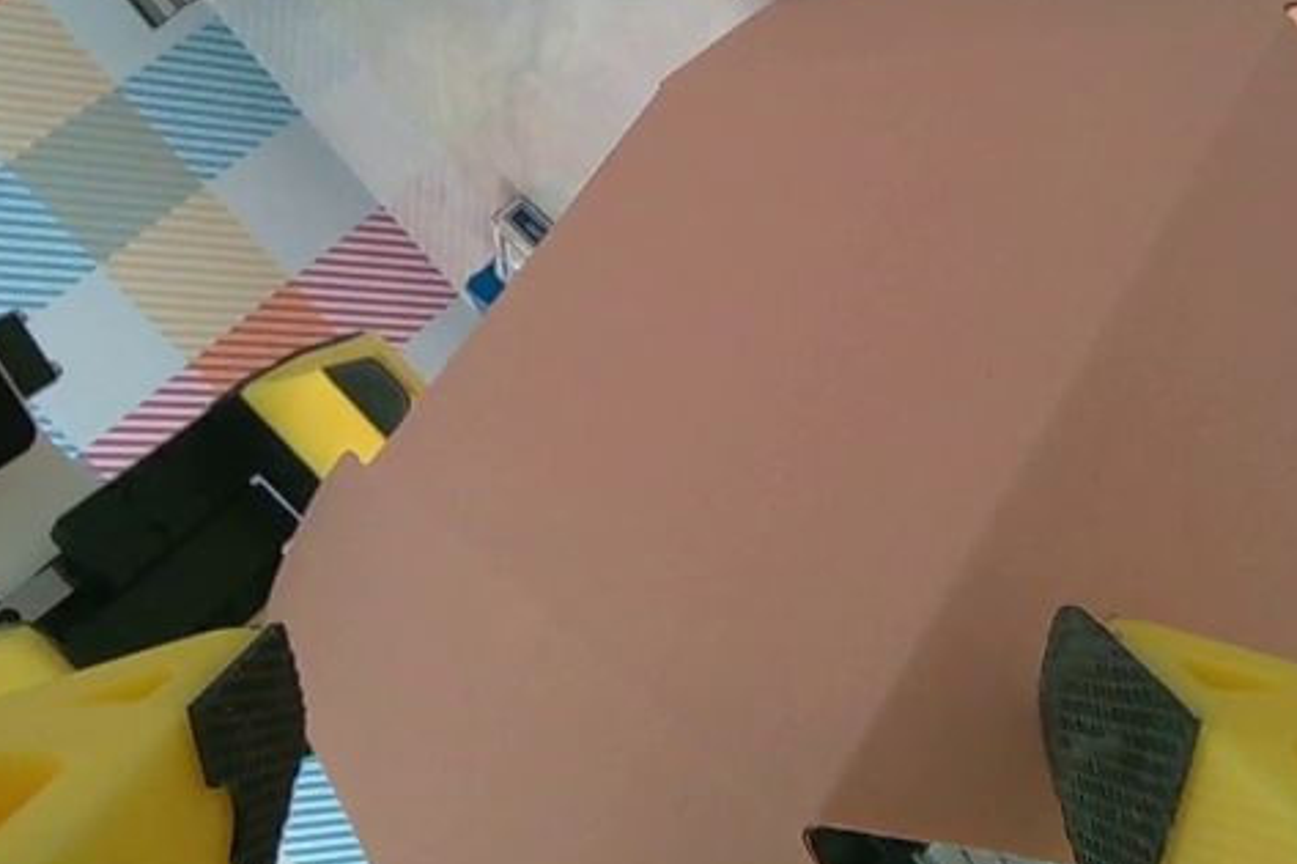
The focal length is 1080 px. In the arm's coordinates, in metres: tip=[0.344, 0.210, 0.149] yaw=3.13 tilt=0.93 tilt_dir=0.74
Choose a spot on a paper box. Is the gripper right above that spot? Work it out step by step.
Paper box: pixel (1015, 283)
Where the gripper would land: (1159, 144)
Offset right in the picture ≈ -0.003 m
Offset up in the picture ≈ -0.010 m
Picture right, in the arm's axes = (cos(yaw), sin(yaw)) = (cos(3.13), sin(3.13)) = (-1.000, 0.012)
Picture up, in the arm's axes = (-sin(yaw), cos(yaw)) = (-0.012, -1.000)
Move = offset right × picture right + offset up × picture up = -0.003 × (-1.000, 0.012) + (-0.010) × (-0.012, -1.000) = (0.003, 0.010) m
New position = tip + move = (0.344, 0.210) + (0.003, 0.010) = (0.347, 0.220) m
Length of the move = √(0.003² + 0.010²) = 0.010 m
Lined up (within 0.02 m)? 0.010 < 0.02, so yes
